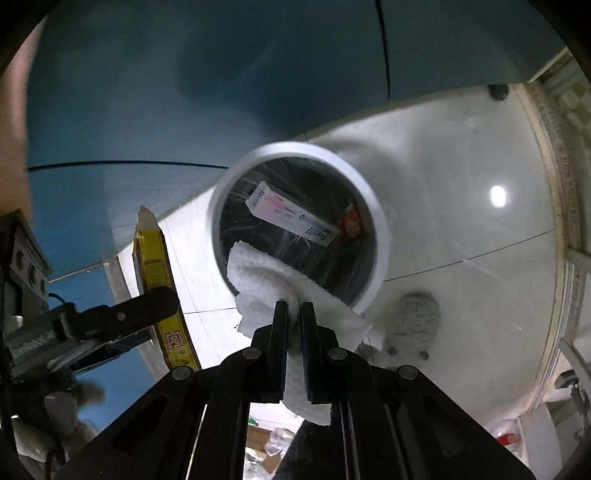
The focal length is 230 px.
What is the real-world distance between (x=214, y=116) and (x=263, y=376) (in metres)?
0.290

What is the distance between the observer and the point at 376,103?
13.30 inches

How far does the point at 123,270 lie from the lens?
982mm

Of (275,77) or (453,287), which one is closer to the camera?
(275,77)

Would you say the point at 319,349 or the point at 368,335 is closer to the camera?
the point at 319,349

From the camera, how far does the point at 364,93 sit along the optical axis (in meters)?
0.287

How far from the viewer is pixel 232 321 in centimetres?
69.2

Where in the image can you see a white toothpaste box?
(291, 214)

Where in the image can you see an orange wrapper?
[351,221]

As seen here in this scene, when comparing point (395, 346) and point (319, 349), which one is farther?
point (395, 346)

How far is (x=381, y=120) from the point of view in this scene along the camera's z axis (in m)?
0.399

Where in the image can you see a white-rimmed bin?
(369,206)

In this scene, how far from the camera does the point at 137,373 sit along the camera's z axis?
941 mm

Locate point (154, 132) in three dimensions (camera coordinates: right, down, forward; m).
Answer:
(-0.170, -0.145, 0.212)

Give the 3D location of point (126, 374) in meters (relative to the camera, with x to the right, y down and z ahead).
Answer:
(-0.928, 0.679, 0.866)

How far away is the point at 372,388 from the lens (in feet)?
0.186

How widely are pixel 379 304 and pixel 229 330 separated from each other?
48.6 cm

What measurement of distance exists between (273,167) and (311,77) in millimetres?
135

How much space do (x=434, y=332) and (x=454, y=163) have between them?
372 mm

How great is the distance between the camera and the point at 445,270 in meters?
0.419

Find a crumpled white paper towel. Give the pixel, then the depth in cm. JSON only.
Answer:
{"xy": [266, 280], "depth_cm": 13.6}
